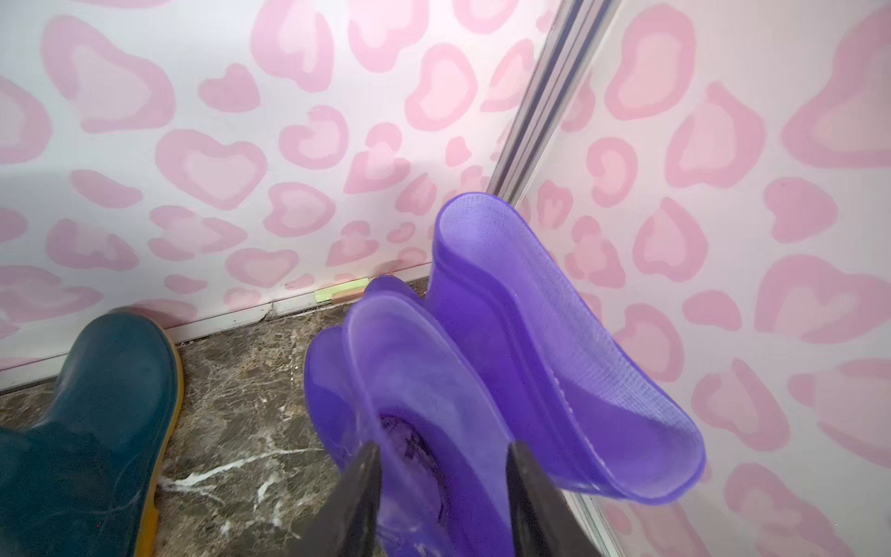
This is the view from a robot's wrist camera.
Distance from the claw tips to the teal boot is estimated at 32.4 centimeters.
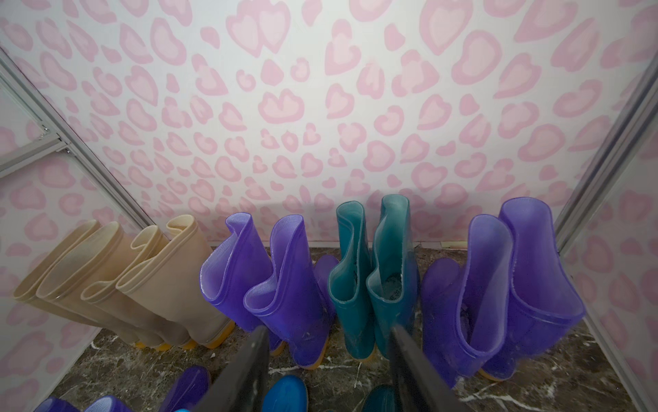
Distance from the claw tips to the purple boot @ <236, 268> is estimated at 28.9 centimeters.
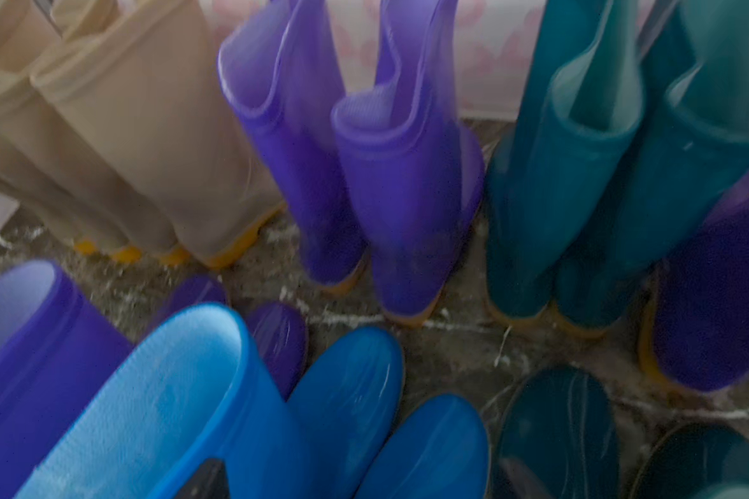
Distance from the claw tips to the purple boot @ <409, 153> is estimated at 15.3 centimeters.
